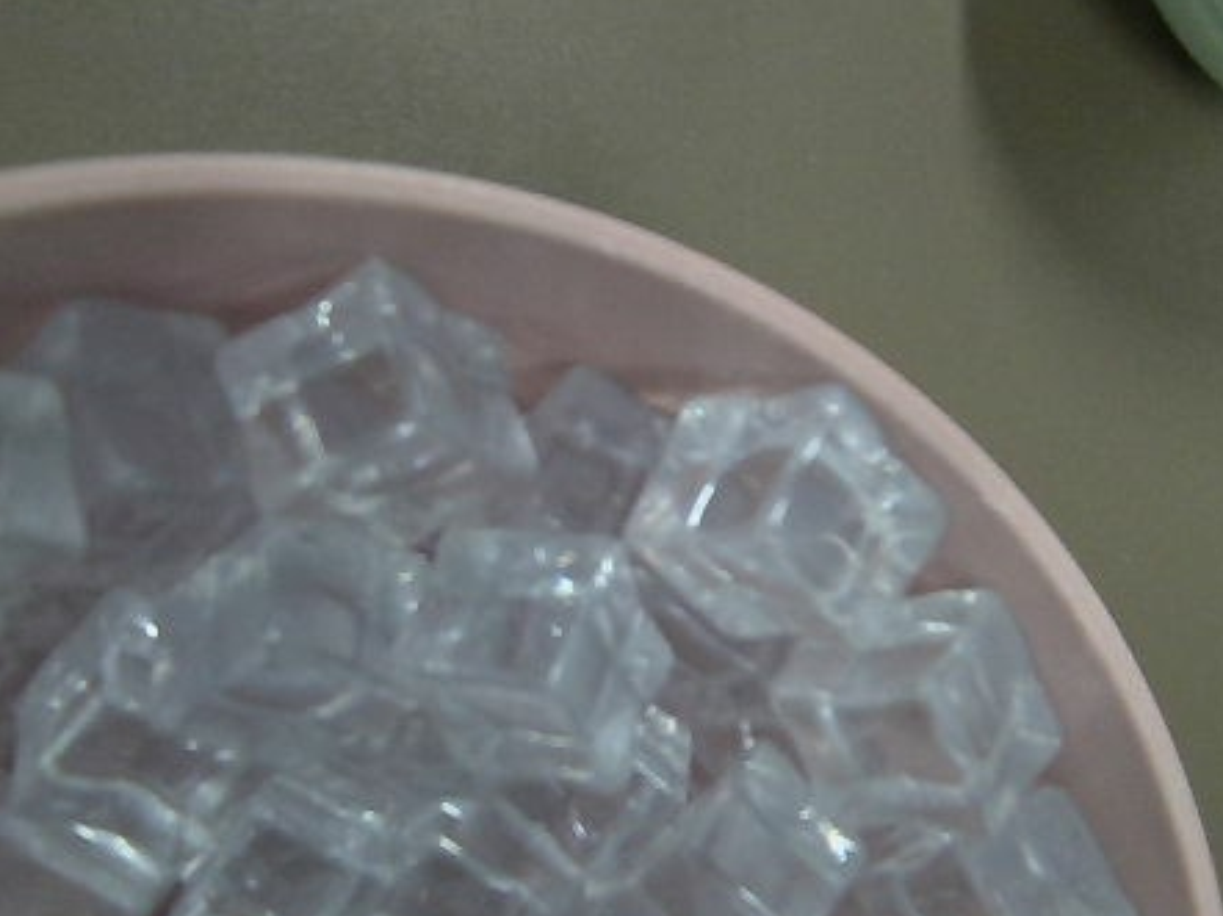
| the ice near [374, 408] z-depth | 13 centimetres. |
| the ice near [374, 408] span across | 3 centimetres. |
